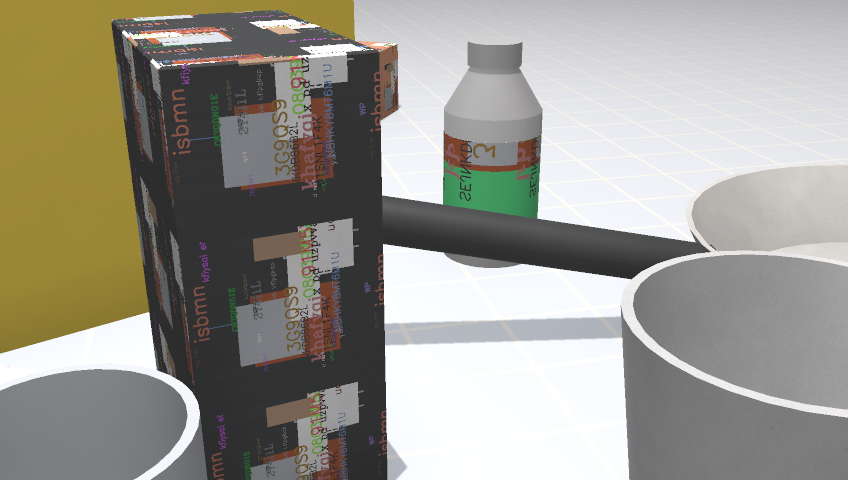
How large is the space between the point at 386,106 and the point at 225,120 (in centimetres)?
58.8

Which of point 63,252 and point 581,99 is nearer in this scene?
point 63,252

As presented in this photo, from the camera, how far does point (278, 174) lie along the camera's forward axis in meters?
0.258

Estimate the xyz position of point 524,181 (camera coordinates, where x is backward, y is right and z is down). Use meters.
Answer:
(-0.488, 0.056, -0.033)

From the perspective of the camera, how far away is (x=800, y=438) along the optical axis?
17.9 cm

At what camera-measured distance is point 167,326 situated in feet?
1.021

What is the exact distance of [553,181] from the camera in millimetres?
649

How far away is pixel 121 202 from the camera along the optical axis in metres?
0.423

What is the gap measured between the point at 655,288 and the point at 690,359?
0.030 metres

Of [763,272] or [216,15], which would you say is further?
[216,15]

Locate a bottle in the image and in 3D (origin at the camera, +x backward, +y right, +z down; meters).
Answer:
(492, 137), at (-0.473, 0.037, -0.055)

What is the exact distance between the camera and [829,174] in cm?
53.2

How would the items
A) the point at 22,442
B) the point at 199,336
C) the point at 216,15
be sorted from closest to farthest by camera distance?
the point at 22,442
the point at 199,336
the point at 216,15

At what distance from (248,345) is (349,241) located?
45 millimetres

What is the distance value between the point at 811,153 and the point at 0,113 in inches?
23.76

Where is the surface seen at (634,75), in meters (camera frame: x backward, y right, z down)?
(-1.014, 0.244, -0.190)

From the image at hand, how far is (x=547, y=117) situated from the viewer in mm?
829

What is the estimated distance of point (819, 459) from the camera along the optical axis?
0.592 feet
